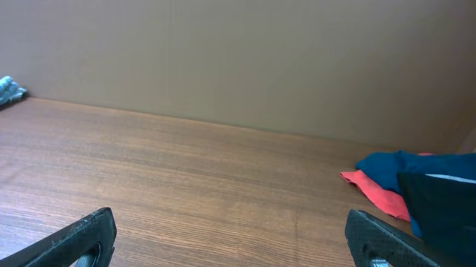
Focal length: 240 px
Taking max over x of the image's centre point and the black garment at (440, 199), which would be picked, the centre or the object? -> the object
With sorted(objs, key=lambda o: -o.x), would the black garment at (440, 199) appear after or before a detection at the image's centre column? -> before
